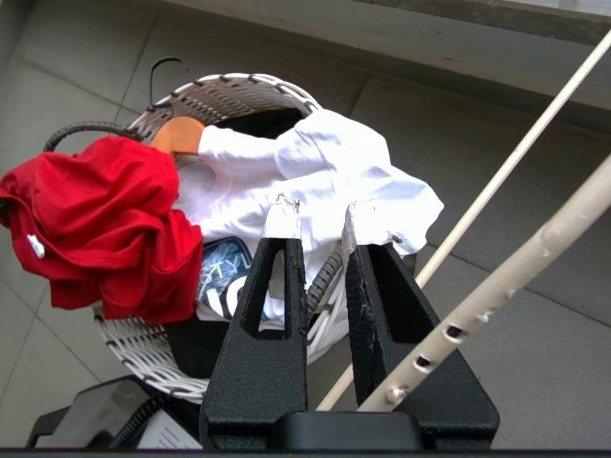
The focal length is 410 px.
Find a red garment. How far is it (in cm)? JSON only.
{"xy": [91, 198], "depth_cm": 38.8}
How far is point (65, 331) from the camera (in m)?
1.029
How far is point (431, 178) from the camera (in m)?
0.661
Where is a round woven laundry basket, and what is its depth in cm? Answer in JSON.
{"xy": [226, 96], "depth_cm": 46.2}
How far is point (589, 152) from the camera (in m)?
0.556
